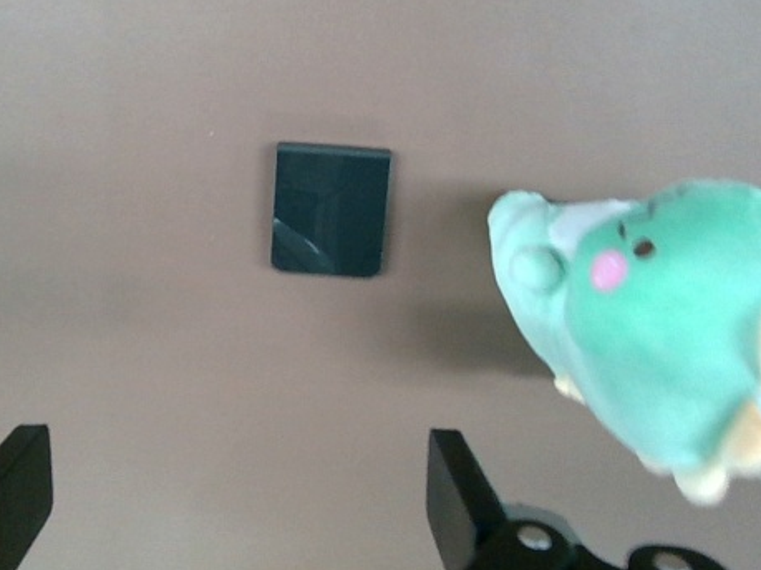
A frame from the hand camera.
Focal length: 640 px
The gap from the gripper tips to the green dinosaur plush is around 17.9 cm.
